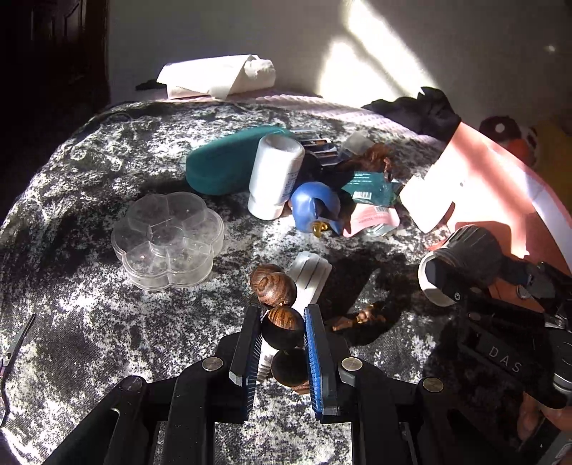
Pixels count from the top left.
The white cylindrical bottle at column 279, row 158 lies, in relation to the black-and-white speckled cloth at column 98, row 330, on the right side of it in the image.
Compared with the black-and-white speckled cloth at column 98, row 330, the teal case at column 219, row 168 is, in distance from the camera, farther.
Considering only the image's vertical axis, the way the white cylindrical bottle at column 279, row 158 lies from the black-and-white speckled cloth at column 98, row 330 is up.
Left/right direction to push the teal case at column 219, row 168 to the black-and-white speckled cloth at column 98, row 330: left.
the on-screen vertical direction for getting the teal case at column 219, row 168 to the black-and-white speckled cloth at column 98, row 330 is down
